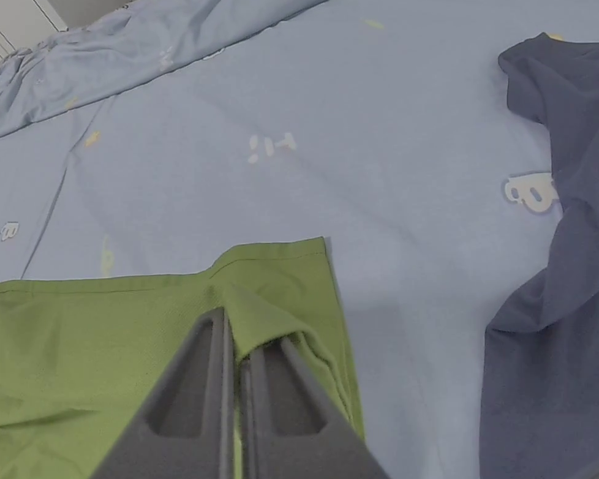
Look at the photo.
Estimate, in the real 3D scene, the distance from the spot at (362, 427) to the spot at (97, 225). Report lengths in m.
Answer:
About 0.311 m.
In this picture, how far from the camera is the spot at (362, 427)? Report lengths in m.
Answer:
It's 0.182 m away.
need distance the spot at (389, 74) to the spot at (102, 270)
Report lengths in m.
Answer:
Approximately 0.355 m.
